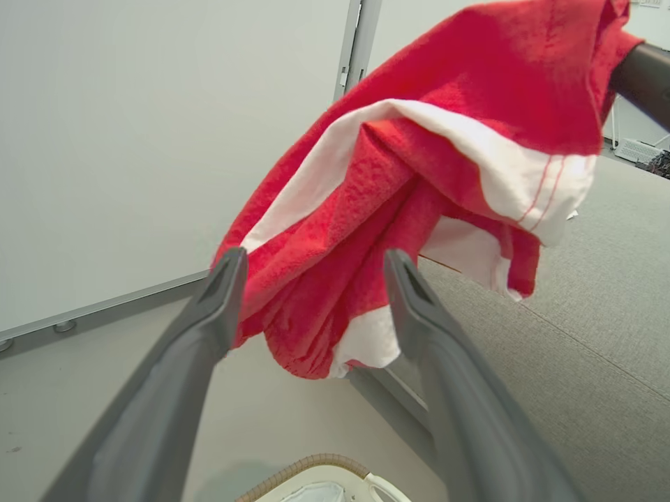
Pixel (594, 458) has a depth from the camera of 36.8 centimeters.
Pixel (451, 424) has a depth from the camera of 6.5 centimeters.
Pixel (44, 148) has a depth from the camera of 41.1 centimeters.
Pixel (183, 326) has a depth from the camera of 7.4 centimeters.
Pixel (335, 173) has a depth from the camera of 18.0 centimeters.
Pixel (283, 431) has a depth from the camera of 55.5 centimeters.
